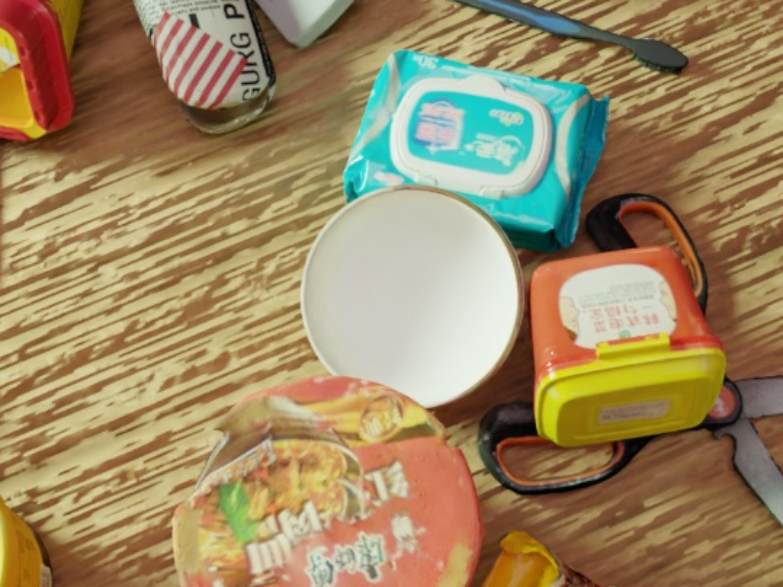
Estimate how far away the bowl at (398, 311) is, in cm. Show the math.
Edges: (300, 297), (524, 297)
Actual span ≈ 11.6 cm
Span in the image = 524 − 300 = 224 px
Focal length ≈ 1330 px
Distance = focal length × actual span ÷ span in the image = 1330 × 11.6 ÷ 224 = 68.9 cm
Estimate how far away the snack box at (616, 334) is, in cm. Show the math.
Edges: (627, 249), (627, 439)
Actual span ≈ 9.4 cm
Span in the image = 439 − 249 = 190 px
Distance = focal length × actual span ÷ span in the image = 1330 × 9.4 ÷ 190 = 65.8 cm
